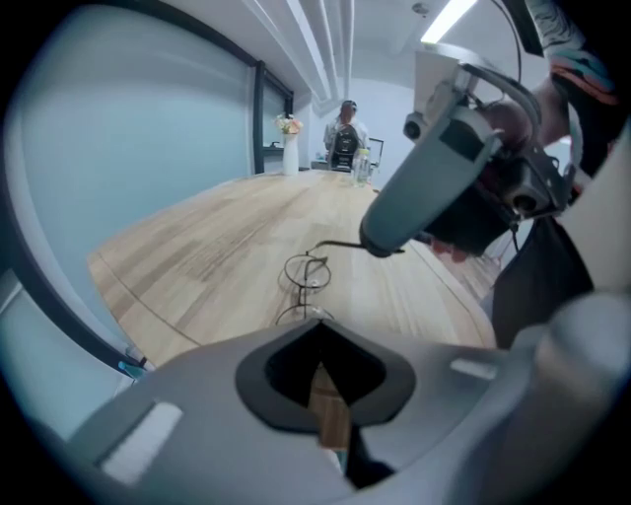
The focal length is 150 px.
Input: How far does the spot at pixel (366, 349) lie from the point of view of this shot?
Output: approximately 63 mm
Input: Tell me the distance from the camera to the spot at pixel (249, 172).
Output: approximately 1336 mm
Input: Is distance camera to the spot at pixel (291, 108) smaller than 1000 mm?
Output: no
